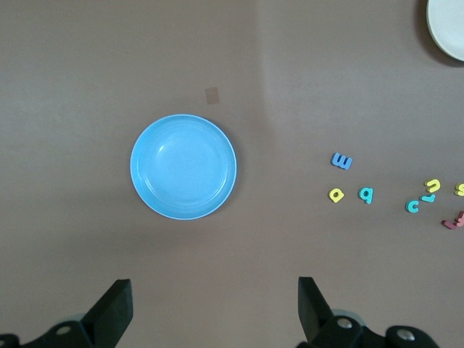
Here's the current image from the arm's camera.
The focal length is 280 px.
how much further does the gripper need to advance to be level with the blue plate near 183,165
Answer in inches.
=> 15.2
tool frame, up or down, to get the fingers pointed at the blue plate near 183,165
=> up
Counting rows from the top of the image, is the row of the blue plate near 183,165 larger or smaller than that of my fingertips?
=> smaller
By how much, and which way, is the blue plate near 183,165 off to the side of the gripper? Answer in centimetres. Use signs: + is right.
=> -8.9
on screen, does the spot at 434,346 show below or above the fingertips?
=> below
